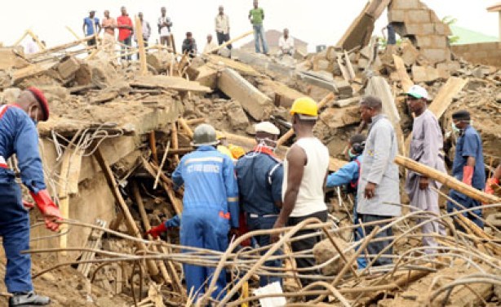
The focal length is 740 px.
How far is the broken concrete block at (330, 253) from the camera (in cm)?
475.4
